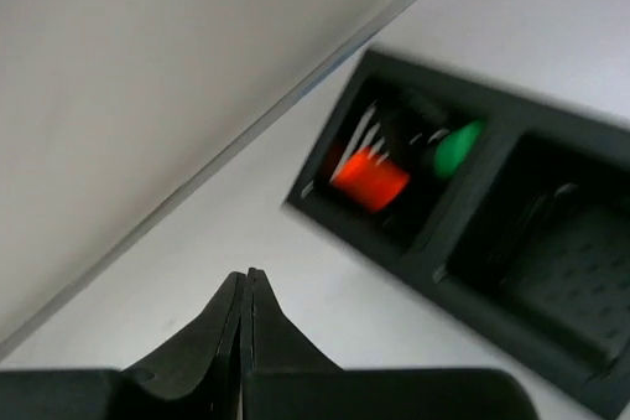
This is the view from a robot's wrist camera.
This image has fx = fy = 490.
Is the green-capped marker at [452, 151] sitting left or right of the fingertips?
right
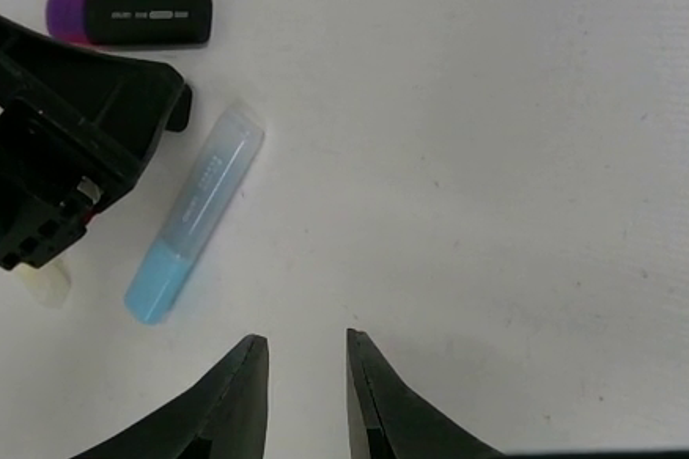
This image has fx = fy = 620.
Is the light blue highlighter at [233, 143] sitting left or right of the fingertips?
left
